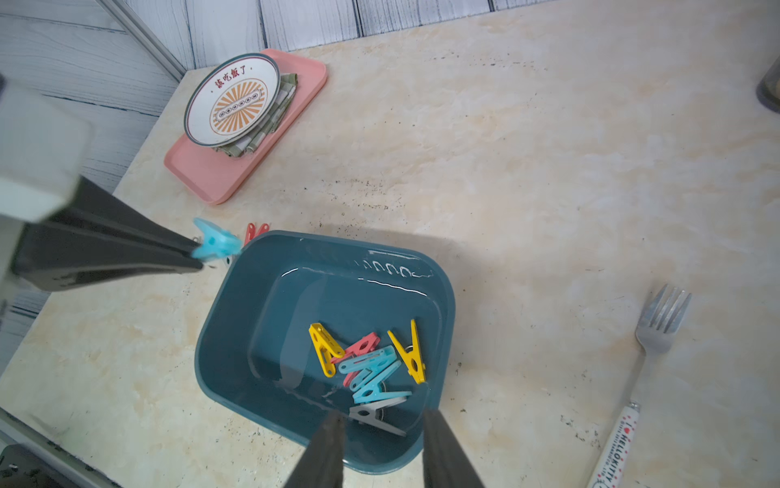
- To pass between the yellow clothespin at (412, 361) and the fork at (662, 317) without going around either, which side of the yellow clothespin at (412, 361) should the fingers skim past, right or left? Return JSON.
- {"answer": "right"}
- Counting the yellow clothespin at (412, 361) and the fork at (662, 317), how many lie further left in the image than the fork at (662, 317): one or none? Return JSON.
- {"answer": "one"}
